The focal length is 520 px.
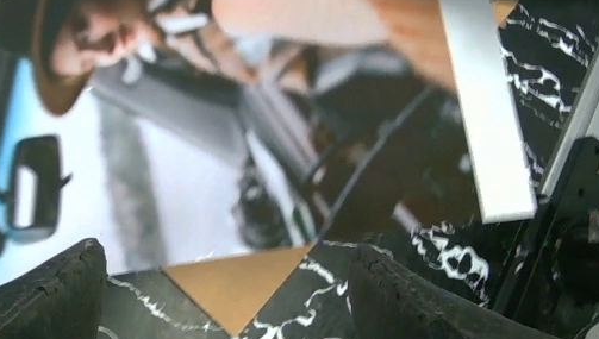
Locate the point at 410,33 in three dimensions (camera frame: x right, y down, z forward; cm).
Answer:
(4.0, -5.0, 20.1)

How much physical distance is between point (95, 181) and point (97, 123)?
30mm

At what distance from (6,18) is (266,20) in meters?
0.150

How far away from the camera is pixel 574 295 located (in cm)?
39.8

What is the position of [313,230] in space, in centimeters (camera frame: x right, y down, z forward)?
(0.5, 2.4, 20.8)

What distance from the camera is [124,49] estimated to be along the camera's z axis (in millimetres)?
251

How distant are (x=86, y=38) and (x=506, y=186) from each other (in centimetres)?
20.9

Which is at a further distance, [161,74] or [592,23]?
[592,23]

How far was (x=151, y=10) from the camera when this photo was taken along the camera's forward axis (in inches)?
9.72

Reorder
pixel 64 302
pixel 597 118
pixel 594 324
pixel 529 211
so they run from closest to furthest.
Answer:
1. pixel 64 302
2. pixel 529 211
3. pixel 594 324
4. pixel 597 118

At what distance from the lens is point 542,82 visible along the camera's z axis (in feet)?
1.435

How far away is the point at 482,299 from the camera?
38.4 cm

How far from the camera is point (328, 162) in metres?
0.209

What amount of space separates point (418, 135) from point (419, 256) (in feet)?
0.613

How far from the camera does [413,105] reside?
0.199 meters

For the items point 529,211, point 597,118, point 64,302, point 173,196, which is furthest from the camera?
point 597,118

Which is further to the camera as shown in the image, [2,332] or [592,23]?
[592,23]

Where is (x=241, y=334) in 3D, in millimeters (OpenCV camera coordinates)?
(-35, 99, 302)

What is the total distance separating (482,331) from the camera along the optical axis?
0.087 metres

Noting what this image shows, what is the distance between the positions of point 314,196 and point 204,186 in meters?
0.054

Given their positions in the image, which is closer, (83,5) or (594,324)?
(83,5)

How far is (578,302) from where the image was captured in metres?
0.403

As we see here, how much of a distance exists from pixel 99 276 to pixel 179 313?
0.161m
